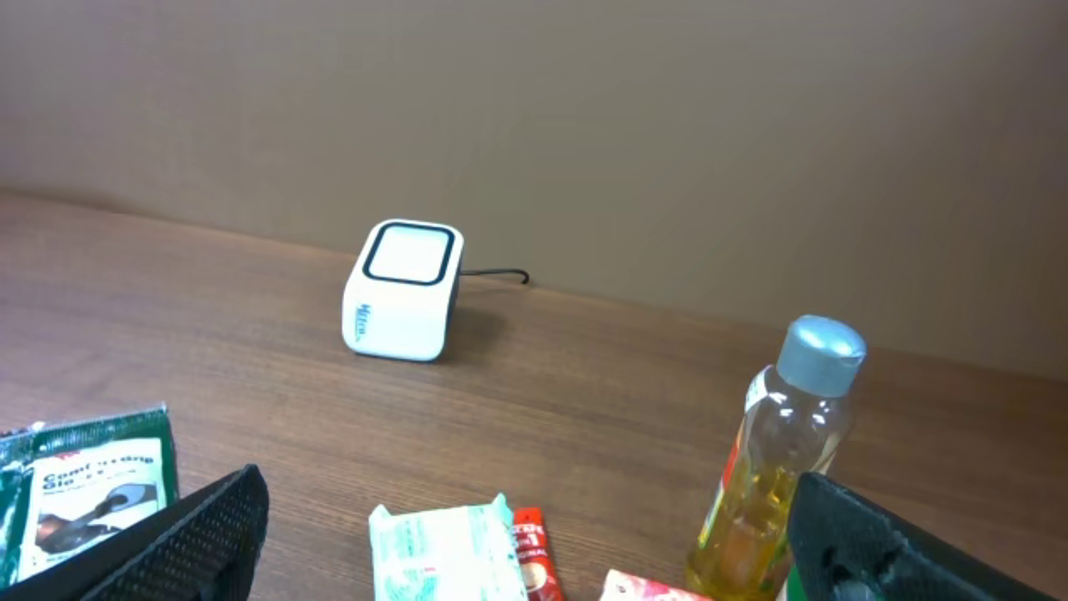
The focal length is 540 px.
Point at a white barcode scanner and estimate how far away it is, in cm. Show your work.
Location: (406, 291)
Endpoints: (348, 282), (454, 296)
Size in pixels = sqrt((454 - 348)^2 + (296 - 282)^2) = 107 px
Real size ≈ 9.1 cm
Depth = focal length * real size / size in pixels = 540 * 9.1 / 107 = 45.9 cm
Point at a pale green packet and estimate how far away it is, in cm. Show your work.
Location: (438, 548)
Endpoints: (373, 558), (517, 547)
Size in pixels = sqrt((517 - 373)^2 + (558 - 547)^2) = 144 px
Real size ≈ 7.1 cm
Depth = focal length * real size / size in pixels = 540 * 7.1 / 144 = 26.6 cm
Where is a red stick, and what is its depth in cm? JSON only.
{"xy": [534, 551], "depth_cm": 29.7}
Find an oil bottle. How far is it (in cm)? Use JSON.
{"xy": [776, 468], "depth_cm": 24.0}
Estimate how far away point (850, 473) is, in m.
0.402
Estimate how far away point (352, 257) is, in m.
0.662
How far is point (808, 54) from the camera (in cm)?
50.1
